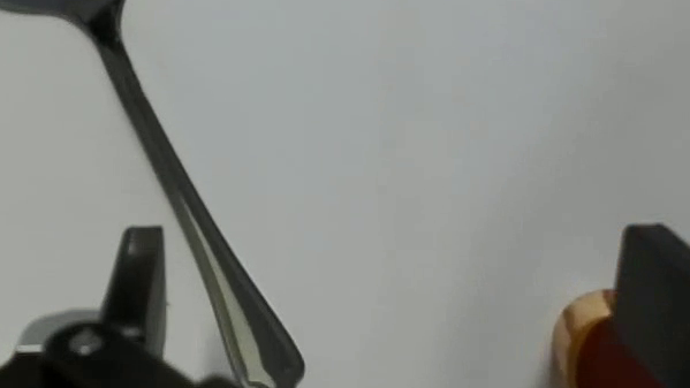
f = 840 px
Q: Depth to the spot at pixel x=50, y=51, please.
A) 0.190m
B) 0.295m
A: A) 0.190m
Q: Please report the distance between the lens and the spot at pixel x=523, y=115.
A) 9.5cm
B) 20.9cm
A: B) 20.9cm
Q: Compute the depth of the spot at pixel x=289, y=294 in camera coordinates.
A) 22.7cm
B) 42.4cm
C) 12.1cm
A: A) 22.7cm
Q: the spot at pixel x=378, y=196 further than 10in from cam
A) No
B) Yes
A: A) No
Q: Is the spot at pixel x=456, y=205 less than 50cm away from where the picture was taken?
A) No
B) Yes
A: B) Yes
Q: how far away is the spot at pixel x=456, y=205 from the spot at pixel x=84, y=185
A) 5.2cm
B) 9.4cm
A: B) 9.4cm
